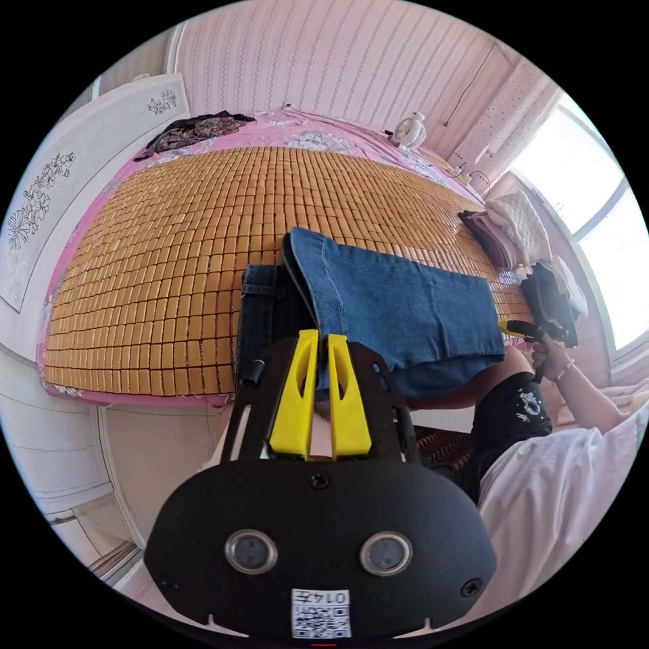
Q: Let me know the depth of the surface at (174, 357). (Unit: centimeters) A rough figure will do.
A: 22
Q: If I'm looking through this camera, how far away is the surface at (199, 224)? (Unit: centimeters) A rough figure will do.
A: 30
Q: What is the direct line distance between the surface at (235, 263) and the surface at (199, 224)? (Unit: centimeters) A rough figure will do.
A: 15
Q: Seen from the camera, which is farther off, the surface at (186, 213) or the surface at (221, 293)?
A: surface at (186, 213)
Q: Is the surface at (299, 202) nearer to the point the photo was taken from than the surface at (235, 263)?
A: no
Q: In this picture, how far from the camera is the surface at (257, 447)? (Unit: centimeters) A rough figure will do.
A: 6
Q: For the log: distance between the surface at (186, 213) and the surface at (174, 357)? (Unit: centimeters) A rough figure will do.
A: 33
